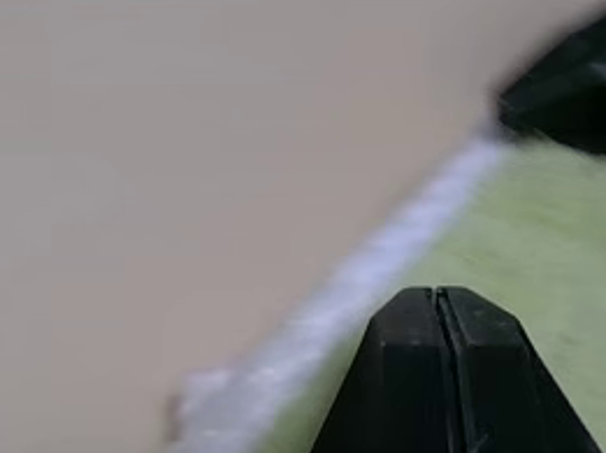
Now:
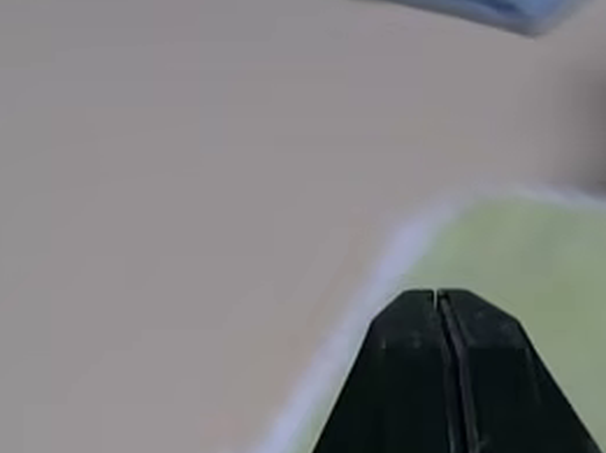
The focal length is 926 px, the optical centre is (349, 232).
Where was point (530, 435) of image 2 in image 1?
on the gripper
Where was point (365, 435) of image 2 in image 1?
on the gripper
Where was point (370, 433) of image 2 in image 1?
on the gripper
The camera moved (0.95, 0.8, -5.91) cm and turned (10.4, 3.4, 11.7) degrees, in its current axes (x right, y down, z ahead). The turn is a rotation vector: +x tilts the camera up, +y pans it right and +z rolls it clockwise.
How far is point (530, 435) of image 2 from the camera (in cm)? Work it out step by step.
Same point in image 1: it moves with the camera, so can't triangulate
Depth ≈ 9.3 cm
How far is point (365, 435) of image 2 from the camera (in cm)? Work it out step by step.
Same point in image 1: it moves with the camera, so can't triangulate
Depth ≈ 9.6 cm
